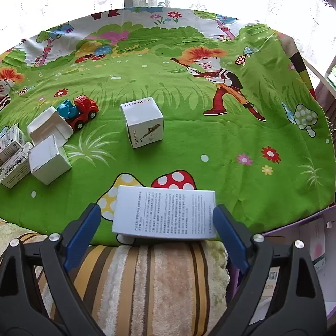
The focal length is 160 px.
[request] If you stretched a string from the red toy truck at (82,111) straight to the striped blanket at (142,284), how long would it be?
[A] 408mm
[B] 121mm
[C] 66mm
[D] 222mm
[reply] [D] 222mm
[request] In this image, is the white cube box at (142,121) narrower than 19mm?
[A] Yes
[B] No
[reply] [B] No
